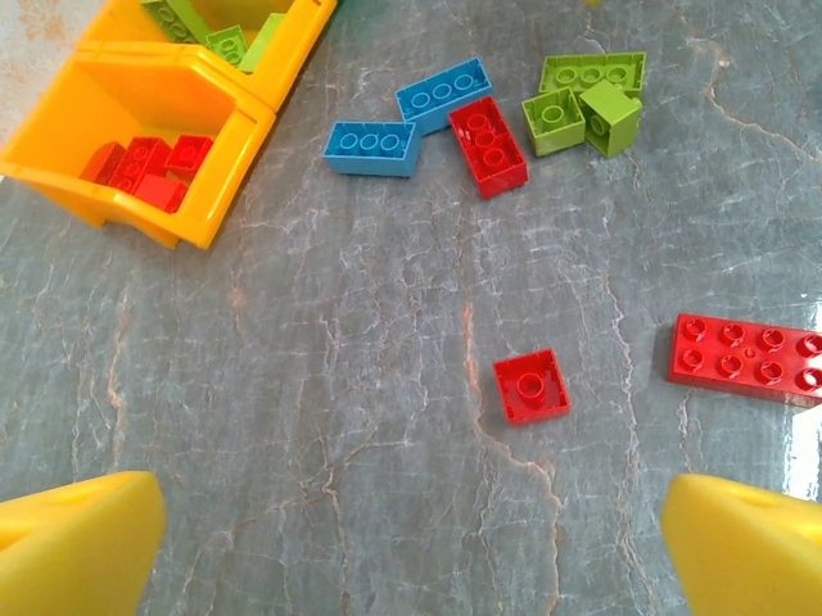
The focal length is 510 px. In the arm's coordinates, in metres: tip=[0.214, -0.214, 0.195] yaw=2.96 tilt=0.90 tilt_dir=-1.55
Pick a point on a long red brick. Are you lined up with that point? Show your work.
Long red brick: at (745, 358)
Going straight down, the gripper lands at: (510, 522)
Offset right in the picture ~ 0.119 m
Offset up in the picture ~ 0.070 m
Picture right, in the arm's axes = (cos(yaw), sin(yaw)) = (cos(2.96), sin(2.96)) = (-0.984, 0.181)
Picture up, in the arm's axes = (-sin(yaw), cos(yaw)) = (-0.181, -0.984)
Move = offset right * picture right + offset up * picture up = 0.119 * (-0.984, 0.181) + 0.070 * (-0.181, -0.984) = (-0.130, -0.047) m
Goal = tip + move = (0.214, -0.214) + (-0.130, -0.047) = (0.084, -0.261) m
Distance to move = sqrt((-0.130)**2 + (-0.047)**2) = 0.138 m
Lined up (within 0.02 m)? 0.138 >= 0.02, so no
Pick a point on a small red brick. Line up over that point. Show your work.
Small red brick: at (529, 386)
Going straight down, the gripper lands at: (510, 522)
Offset right in the picture ~ 0.018 m
Offset up in the picture ~ 0.065 m
Picture right, in the arm's axes = (cos(yaw), sin(yaw)) = (cos(2.96), sin(2.96)) = (-0.984, 0.181)
Picture up, in the arm's axes = (-sin(yaw), cos(yaw)) = (-0.181, -0.984)
Move = offset right * picture right + offset up * picture up = 0.018 * (-0.984, 0.181) + 0.065 * (-0.181, -0.984) = (-0.029, -0.061) m
Goal = tip + move = (0.214, -0.214) + (-0.029, -0.061) = (0.185, -0.275) m
Distance to move = sqrt((-0.029)**2 + (-0.061)**2) = 0.068 m
Lined up before the move (within 0.02 m)? 0.068 >= 0.02, so no
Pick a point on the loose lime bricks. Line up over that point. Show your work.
Loose lime bricks: at (591, 71)
Going straight down, the gripper lands at: (510, 522)
Offset right in the picture ~ 0.082 m
Offset up in the picture ~ 0.275 m
Picture right, in the arm's axes = (cos(yaw), sin(yaw)) = (cos(2.96), sin(2.96)) = (-0.984, 0.181)
Picture up, in the arm's axes = (-sin(yaw), cos(yaw)) = (-0.181, -0.984)
Move = offset right * picture right + offset up * picture up = 0.082 * (-0.984, 0.181) + 0.275 * (-0.181, -0.984) = (-0.130, -0.256) m
Goal = tip + move = (0.214, -0.214) + (-0.130, -0.256) = (0.084, -0.470) m
Distance to move = sqrt((-0.130)**2 + (-0.256)**2) = 0.287 m
Lined up before the move (within 0.02 m)? 0.287 >= 0.02, so no
